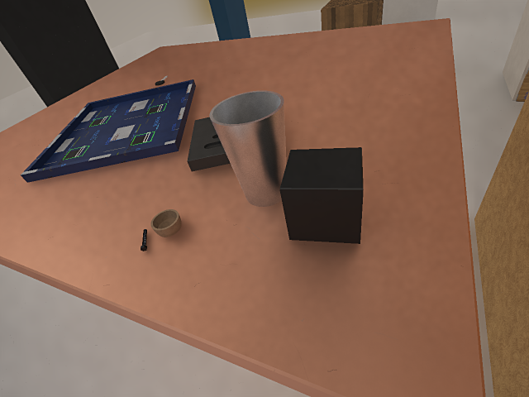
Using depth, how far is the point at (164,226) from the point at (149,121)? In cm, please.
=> approx. 31.4 cm
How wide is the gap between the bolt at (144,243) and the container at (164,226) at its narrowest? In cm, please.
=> approx. 1.0 cm
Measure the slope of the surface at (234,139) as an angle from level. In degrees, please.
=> approx. 84°
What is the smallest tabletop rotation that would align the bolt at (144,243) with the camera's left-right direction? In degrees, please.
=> approx. 75°
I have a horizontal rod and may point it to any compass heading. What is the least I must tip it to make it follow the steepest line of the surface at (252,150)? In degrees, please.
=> approx. 84°
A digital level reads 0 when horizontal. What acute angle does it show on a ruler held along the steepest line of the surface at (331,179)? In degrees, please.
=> approx. 0°
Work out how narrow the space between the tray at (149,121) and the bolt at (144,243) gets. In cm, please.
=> approx. 16.8 cm
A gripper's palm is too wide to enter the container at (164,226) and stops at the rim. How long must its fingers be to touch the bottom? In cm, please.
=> approx. 1.1 cm
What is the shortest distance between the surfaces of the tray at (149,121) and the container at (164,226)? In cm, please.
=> approx. 15.4 cm
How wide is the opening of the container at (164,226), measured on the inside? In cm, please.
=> approx. 2.7 cm
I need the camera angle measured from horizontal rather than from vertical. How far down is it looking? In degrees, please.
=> approx. 41°
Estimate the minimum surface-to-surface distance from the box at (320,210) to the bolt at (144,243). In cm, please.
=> approx. 15.0 cm
